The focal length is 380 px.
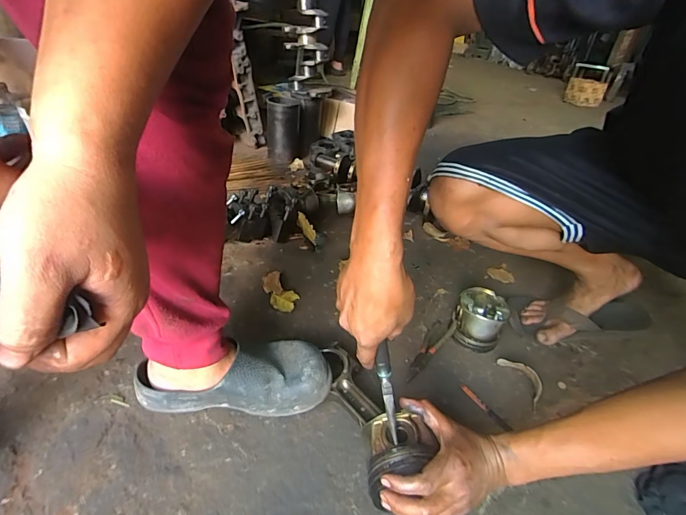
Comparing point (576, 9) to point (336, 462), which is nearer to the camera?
point (576, 9)

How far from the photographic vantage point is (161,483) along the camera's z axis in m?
0.460

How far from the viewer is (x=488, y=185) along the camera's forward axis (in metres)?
0.519

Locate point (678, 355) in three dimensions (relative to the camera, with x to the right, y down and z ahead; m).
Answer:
(0.695, 0.204, 0.805)

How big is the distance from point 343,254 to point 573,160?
0.513 metres

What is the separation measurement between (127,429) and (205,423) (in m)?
0.100

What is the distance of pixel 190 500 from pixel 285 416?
0.492 ft

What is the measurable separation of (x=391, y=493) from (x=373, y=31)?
0.466 m

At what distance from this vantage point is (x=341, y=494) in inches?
18.69

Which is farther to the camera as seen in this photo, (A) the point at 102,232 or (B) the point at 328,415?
(B) the point at 328,415

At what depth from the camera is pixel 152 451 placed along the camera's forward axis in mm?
490

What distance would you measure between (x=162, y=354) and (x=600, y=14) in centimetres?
57.5

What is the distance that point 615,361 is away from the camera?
2.394ft

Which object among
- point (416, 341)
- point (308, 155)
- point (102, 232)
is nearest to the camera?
point (102, 232)

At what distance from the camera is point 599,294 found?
72.2cm

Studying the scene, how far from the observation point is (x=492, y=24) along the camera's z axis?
335mm

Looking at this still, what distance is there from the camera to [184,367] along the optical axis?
0.493 metres

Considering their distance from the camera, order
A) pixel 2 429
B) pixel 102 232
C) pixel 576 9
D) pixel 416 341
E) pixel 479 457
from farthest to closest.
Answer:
pixel 416 341 → pixel 2 429 → pixel 479 457 → pixel 576 9 → pixel 102 232

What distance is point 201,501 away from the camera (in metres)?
0.451

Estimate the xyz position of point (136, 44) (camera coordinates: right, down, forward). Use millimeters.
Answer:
(-113, -116, 208)

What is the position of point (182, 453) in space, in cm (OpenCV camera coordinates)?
(-20.7, 25.2, 49.3)

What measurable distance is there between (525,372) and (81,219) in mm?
674

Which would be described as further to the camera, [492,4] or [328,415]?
[328,415]
